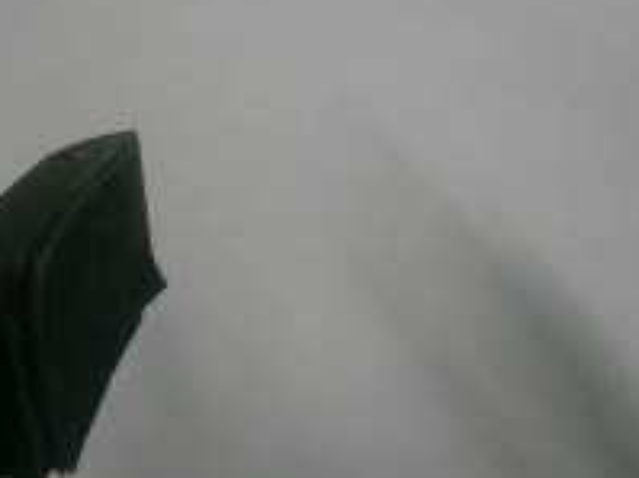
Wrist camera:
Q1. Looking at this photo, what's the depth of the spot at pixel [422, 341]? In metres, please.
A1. 0.142 m.

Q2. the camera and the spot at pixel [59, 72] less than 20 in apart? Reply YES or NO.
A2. YES.

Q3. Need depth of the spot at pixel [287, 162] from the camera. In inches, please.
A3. 6.5 in.

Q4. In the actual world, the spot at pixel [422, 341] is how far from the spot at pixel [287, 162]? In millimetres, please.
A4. 54 mm.

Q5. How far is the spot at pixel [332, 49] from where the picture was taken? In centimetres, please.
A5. 17.5 cm.

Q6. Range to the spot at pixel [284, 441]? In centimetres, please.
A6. 14.1 cm.

